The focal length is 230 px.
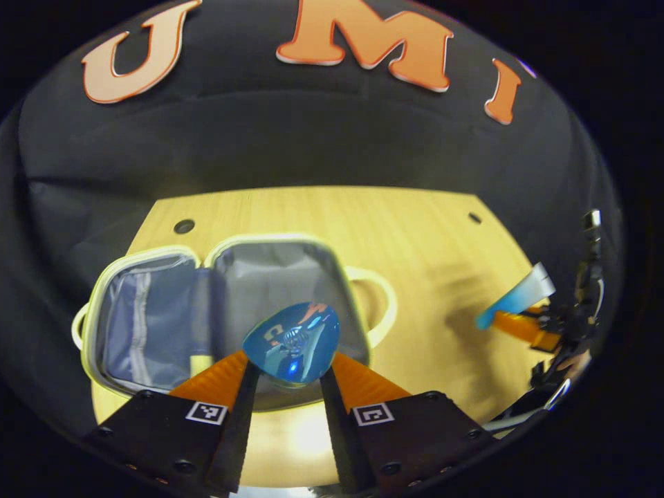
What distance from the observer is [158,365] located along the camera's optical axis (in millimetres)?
196

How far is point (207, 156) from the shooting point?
410mm

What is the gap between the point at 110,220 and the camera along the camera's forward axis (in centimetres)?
41.8

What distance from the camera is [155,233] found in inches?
16.29

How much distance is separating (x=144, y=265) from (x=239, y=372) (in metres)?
0.36

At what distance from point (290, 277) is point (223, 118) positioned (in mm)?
390

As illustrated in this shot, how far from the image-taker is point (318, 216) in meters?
0.53

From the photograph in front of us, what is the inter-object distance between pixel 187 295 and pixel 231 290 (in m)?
0.08

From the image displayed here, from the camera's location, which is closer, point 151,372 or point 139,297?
point 151,372

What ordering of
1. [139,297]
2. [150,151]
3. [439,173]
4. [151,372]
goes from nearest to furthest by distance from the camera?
[151,372]
[139,297]
[150,151]
[439,173]

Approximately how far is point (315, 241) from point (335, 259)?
53 millimetres

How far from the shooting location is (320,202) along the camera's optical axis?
1.860ft

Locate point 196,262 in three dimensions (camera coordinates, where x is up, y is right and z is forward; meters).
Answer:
(-0.025, -0.217, 0.307)

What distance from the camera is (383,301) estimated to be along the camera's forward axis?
1.233 feet

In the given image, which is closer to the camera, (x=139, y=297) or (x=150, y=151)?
(x=139, y=297)

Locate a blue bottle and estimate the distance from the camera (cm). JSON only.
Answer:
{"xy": [291, 343], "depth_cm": 10.0}

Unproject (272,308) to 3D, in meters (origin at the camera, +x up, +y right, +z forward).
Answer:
(-0.110, -0.094, 0.336)

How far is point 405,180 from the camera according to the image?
599mm

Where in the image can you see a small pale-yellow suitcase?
[104, 315]
